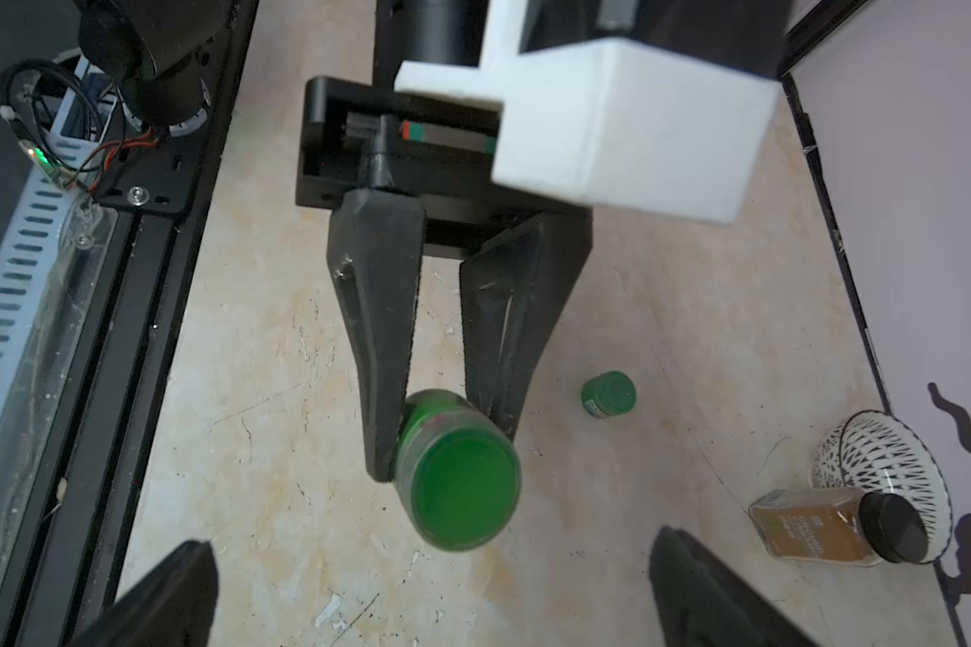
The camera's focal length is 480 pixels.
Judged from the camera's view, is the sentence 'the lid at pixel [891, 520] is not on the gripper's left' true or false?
true
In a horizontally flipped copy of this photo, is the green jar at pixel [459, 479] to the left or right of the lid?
right
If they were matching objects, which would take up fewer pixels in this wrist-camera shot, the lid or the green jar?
the lid
